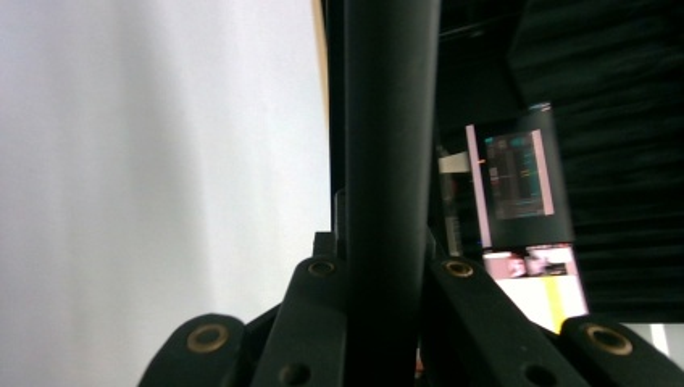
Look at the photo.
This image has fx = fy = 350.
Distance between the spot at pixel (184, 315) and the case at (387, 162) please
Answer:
That's roughly 0.159 m.
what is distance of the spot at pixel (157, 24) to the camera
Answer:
The spot at pixel (157, 24) sits about 0.182 m away.
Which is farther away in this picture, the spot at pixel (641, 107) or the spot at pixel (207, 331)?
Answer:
The farther one is the spot at pixel (641, 107).
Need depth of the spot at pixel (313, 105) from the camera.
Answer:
I'd say 0.386 m.
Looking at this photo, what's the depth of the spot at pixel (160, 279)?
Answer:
Somewhere near 0.161 m.
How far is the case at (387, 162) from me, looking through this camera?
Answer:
That's 0.055 m.
